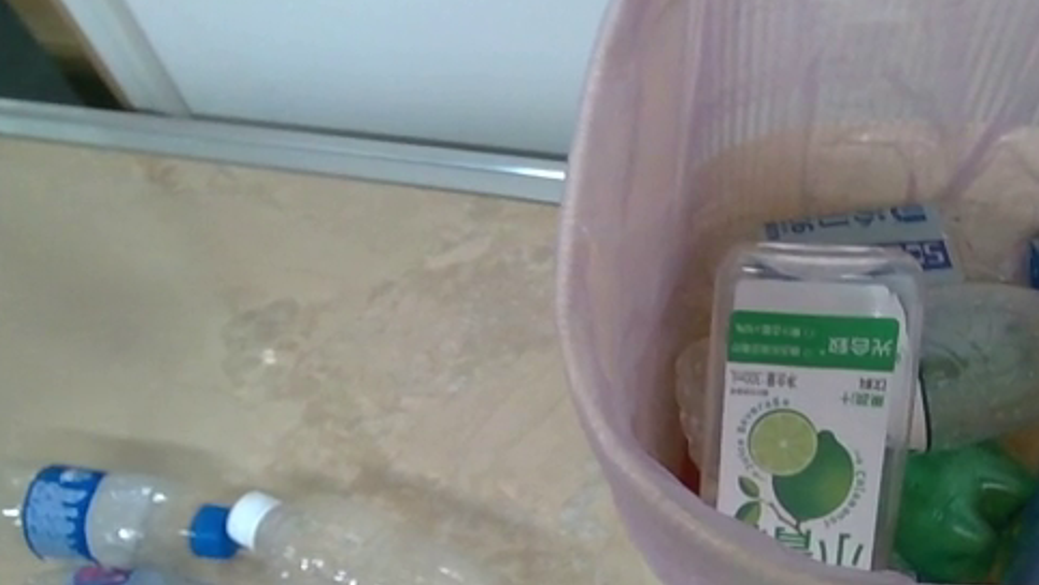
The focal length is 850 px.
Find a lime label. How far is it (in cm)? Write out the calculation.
Pixel: (812, 379)
Opposite edges: (721, 418), (889, 427)
Apparent size = √((889 − 721)² + (427 − 418)²) = 168 px
Real size ≈ 5.3 cm
Distance = focal length × real size ÷ apparent size = 850 × 5.3 ÷ 168 = 26.8 cm
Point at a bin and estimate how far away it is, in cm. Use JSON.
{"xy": [1027, 63], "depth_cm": 29.7}
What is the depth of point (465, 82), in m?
0.67
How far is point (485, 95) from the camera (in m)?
0.68
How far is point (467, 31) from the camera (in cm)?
62.6
